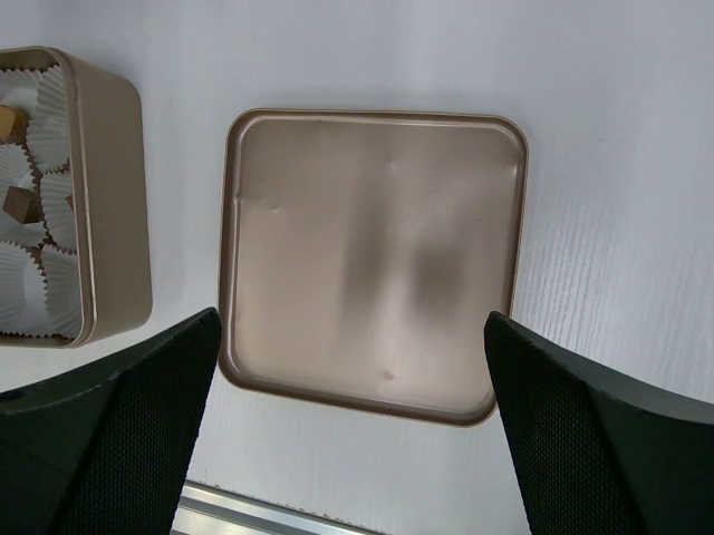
In which direction and by how much should the end effector translate sideways to align with the tray near [373, 223]?
1.1 cm to the right

How far must I translate sideways so my jaws align with the white paper cup near [56, 184]?
20.1 cm to the left

